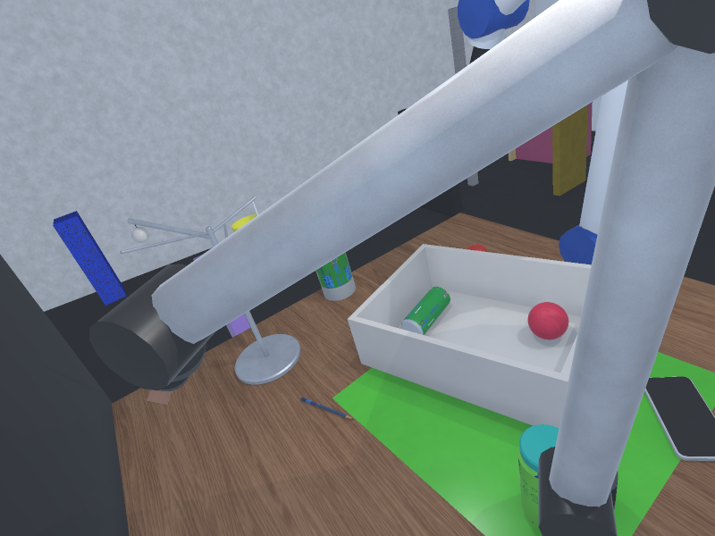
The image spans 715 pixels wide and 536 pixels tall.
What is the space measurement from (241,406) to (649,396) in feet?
2.378

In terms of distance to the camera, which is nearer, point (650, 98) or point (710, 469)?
point (650, 98)

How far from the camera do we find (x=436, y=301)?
0.930m

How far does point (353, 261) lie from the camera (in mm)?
2912

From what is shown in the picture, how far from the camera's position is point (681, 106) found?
0.192 m

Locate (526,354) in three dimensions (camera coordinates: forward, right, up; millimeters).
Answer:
(801, 319, -162)

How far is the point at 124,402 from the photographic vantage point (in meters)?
0.970

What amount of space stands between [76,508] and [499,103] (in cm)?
69.3

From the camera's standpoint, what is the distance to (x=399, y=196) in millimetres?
221

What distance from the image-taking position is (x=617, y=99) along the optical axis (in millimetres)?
699

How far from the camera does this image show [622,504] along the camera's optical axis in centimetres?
55.0

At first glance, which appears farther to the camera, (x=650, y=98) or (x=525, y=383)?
(x=525, y=383)

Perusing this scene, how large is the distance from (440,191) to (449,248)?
0.761 meters

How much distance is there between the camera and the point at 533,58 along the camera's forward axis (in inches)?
7.37

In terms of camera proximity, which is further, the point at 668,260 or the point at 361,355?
the point at 361,355

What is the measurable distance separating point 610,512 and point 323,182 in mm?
379

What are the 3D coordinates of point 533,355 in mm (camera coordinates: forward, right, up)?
(793, 328, -164)
